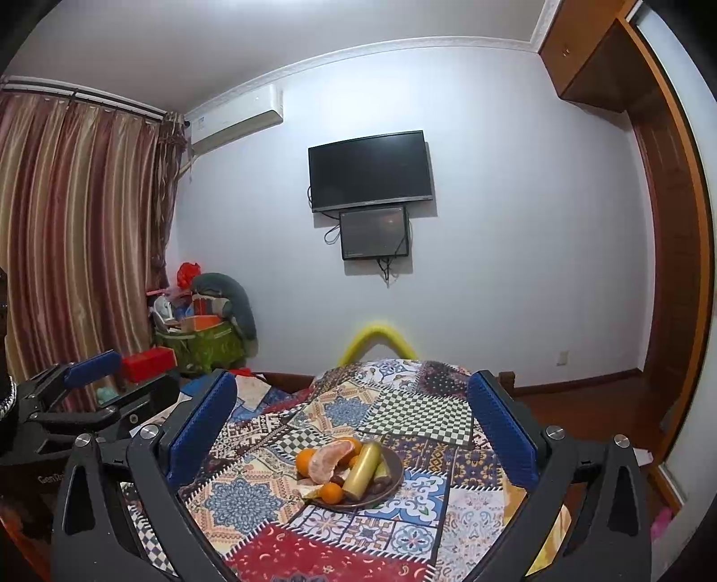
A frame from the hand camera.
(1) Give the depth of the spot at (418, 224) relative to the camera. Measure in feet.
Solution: About 5.1 ft.
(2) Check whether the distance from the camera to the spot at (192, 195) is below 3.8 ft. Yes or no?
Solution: No.
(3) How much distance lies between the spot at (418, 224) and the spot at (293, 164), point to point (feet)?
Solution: About 3.0 ft.
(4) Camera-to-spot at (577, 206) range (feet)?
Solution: About 4.1 ft.
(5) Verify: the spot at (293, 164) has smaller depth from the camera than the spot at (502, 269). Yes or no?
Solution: No.
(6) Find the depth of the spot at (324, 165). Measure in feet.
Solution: About 5.2 ft.
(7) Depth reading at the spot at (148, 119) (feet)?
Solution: About 5.0 ft.
